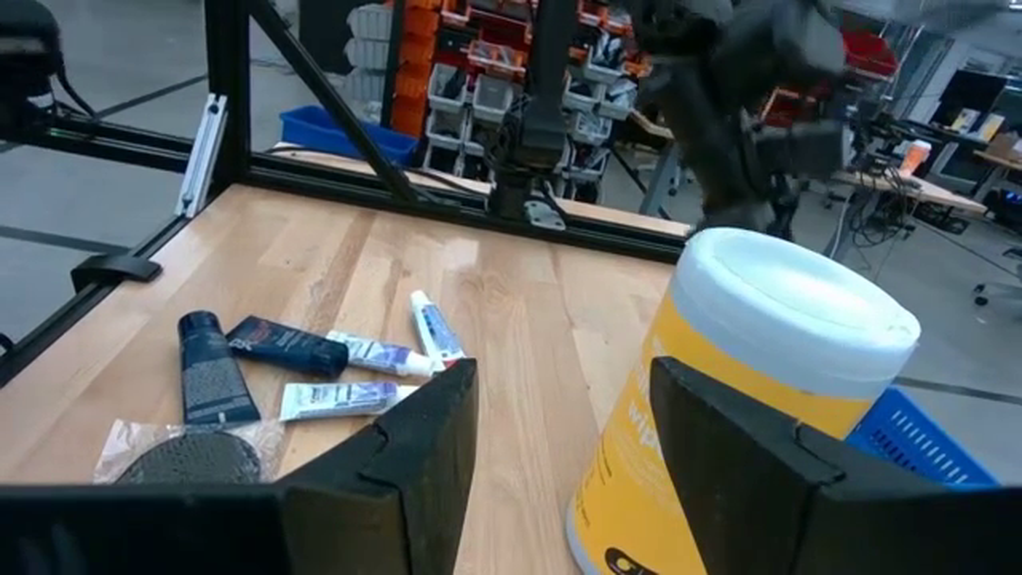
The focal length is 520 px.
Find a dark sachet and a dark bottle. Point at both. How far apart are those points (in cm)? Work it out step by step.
Dark sachet: pixel (288, 339), depth: about 41.0 cm
Dark bottle: pixel (209, 366), depth: about 36.7 cm
Gap in the image plane: about 4.1 cm
Depth gap = 41.0 - 36.7 = 4.3 cm
Straight-line distance = sqrt(gap in the image plane^2 + depth gap^2) = sqrt(4.1^2 + 4.3^2) = 5.9 cm
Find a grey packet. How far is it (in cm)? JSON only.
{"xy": [189, 456], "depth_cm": 31.5}
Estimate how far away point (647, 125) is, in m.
2.208
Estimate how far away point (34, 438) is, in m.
0.310
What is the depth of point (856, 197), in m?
2.728
